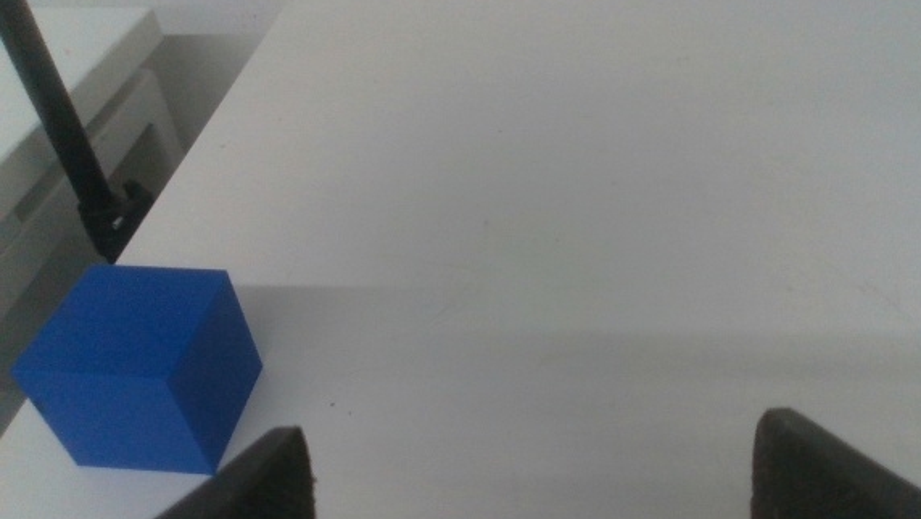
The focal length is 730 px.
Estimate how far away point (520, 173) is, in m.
0.37
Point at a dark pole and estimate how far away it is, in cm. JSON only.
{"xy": [113, 213], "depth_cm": 42.1}
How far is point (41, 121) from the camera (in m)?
0.40
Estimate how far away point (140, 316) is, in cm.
22.8
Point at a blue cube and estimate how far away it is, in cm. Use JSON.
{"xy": [137, 366], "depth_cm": 21.2}
